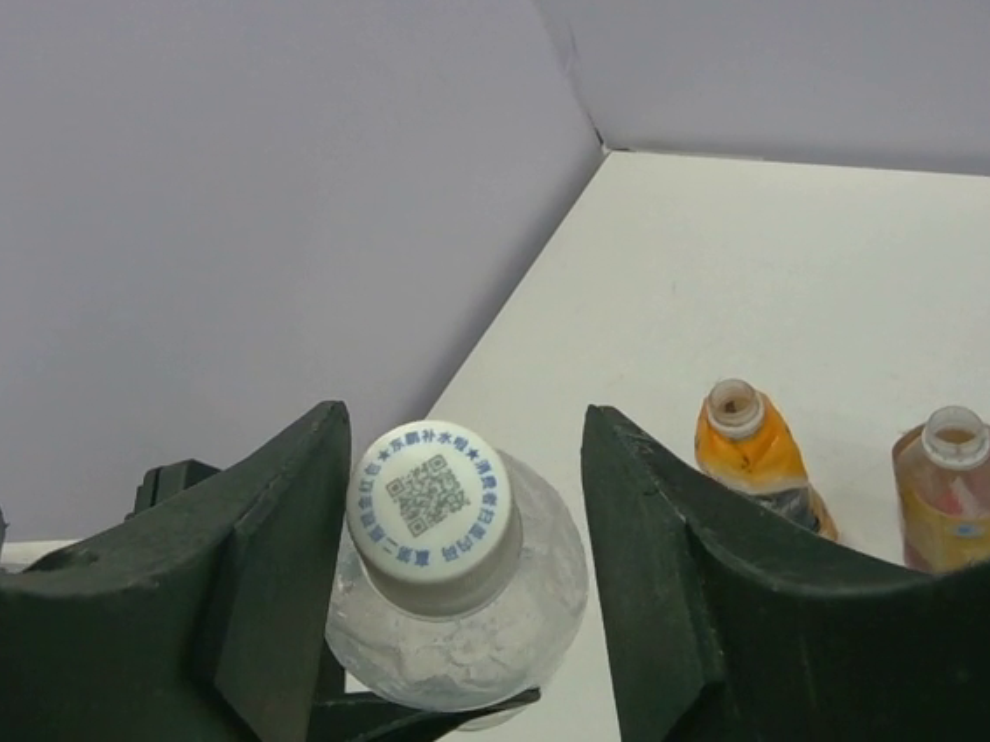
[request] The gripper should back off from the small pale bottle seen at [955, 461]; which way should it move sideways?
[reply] Left.
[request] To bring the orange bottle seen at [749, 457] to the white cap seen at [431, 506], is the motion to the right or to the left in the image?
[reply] Left.
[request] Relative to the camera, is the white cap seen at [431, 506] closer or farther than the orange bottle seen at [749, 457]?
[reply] Closer.
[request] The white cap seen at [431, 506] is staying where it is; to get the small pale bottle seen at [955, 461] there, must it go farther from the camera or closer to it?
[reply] Closer.
